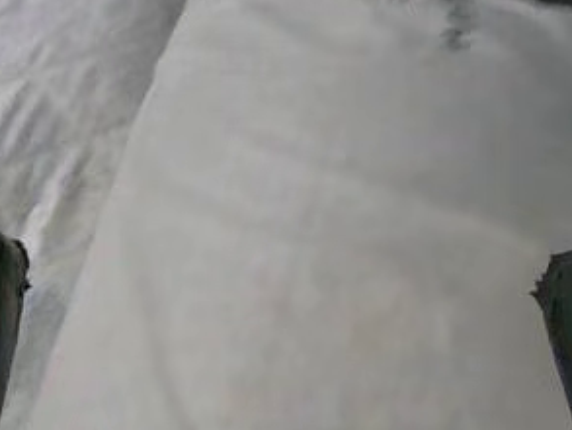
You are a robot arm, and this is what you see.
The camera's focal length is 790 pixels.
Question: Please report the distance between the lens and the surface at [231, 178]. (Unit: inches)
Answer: It's 15 inches away.

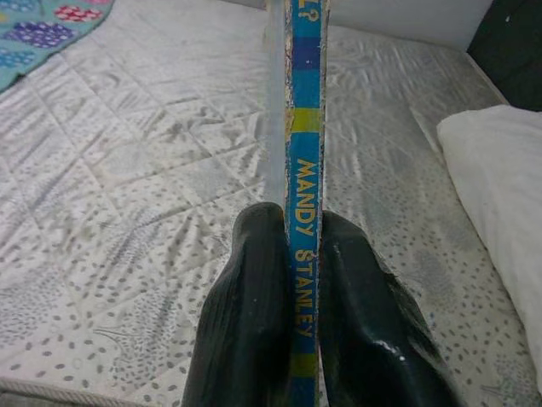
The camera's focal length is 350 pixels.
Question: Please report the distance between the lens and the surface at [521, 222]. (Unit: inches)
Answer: It's 20 inches away.

